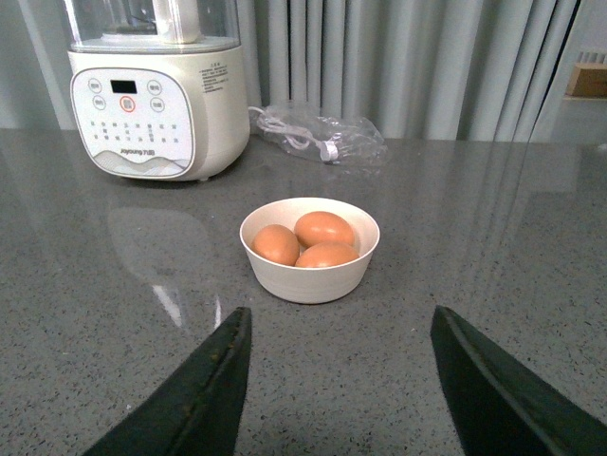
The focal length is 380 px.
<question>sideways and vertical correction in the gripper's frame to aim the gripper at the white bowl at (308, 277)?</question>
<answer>left 0.005m and down 0.101m</answer>
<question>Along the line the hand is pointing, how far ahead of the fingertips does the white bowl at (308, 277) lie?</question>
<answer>0.153m</answer>
